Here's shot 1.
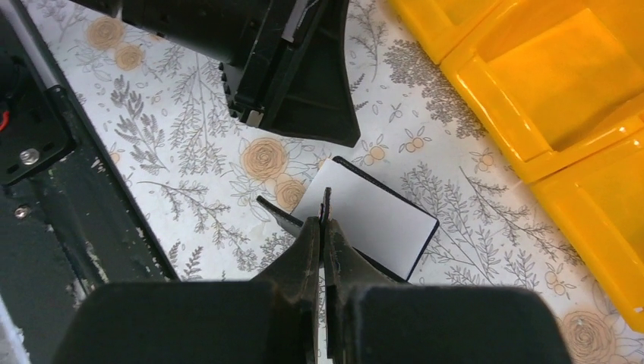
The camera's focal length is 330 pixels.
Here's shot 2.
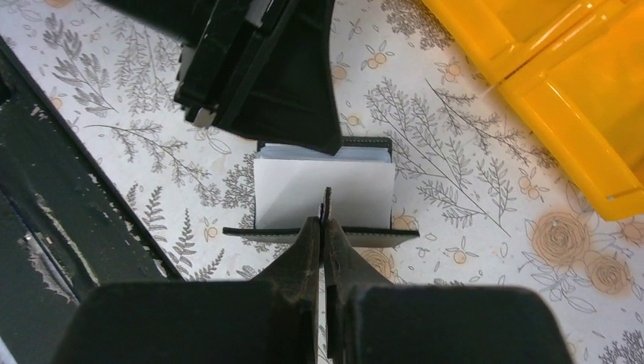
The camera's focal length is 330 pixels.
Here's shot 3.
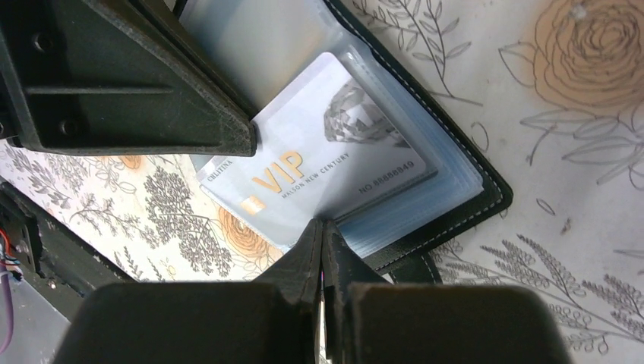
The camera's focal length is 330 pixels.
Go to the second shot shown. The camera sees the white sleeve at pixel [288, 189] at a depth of 22.6 centimetres.
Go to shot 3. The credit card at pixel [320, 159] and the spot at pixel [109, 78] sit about 8.5 centimetres from each other.
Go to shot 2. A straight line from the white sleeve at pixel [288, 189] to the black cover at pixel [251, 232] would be 4.0 centimetres long.
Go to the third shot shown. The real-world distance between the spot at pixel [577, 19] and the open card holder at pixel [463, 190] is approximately 6.3 centimetres.
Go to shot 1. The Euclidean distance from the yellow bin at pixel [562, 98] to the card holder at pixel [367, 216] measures 21.1 centimetres.
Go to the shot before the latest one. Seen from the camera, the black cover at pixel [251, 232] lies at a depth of 22.9 centimetres.
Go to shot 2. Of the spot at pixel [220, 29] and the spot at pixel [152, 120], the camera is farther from the spot at pixel [152, 120].
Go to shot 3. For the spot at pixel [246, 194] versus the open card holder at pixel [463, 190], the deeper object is the spot at pixel [246, 194].
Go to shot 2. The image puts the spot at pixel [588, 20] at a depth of 19.4 centimetres.
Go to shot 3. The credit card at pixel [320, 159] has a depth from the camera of 13.9 centimetres.
